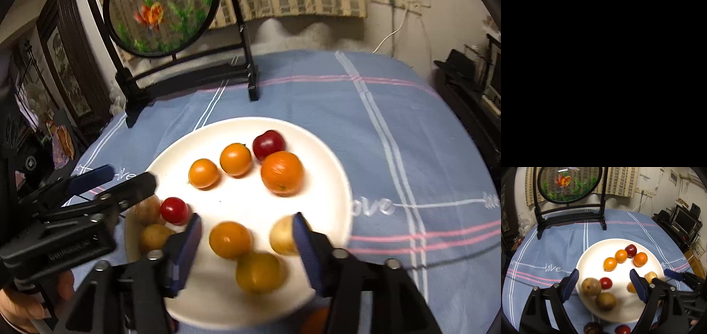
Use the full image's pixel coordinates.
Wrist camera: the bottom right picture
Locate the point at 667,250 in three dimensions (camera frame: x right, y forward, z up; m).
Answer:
(0.313, 0.294, -0.012)

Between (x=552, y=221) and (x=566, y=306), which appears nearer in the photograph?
(x=566, y=306)

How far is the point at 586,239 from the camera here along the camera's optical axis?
0.312 m

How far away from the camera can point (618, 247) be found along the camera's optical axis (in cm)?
26.6

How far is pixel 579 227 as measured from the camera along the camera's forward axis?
36.3 centimetres

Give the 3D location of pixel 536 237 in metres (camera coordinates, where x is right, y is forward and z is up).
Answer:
(-0.340, 0.289, 0.054)

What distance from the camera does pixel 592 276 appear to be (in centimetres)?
19.8

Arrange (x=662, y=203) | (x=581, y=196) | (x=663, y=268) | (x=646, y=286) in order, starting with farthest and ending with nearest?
(x=662, y=203) > (x=581, y=196) > (x=663, y=268) > (x=646, y=286)

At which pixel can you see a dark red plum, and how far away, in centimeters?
(630, 251), 23.3 centimeters

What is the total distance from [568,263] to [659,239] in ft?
1.425

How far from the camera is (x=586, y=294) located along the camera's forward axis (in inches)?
5.69

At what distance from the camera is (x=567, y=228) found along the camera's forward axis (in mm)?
345

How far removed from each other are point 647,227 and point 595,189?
73.9cm

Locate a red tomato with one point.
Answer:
(606, 282)

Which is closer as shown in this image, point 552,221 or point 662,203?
point 552,221

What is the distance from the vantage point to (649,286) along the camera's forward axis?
0.220 feet

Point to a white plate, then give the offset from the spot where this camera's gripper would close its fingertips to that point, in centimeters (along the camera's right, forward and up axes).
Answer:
(591, 256), offset (-3.7, 9.6, 1.0)

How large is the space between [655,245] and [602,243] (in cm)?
25.2

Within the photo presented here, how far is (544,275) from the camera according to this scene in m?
0.178

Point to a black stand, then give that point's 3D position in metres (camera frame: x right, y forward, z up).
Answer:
(570,218), at (-0.168, 0.353, 0.152)

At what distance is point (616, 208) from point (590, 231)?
0.826 m
